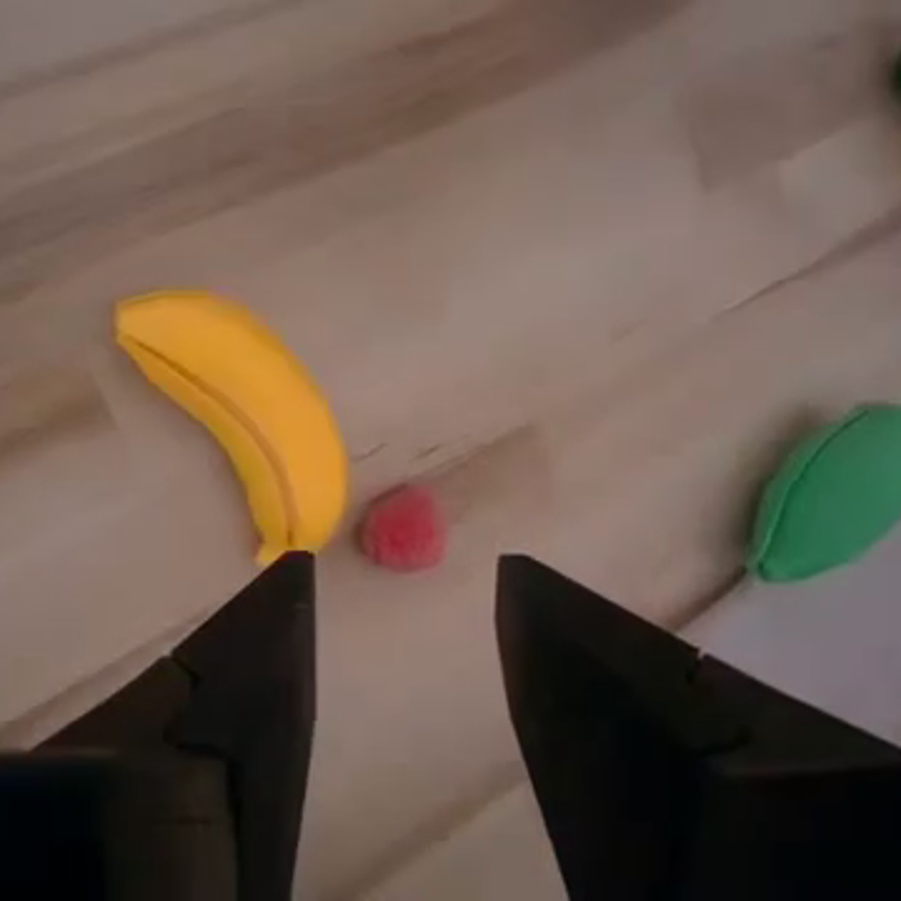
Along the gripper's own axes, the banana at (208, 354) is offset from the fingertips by 5 cm to the left, 1 cm up and 13 cm forward.
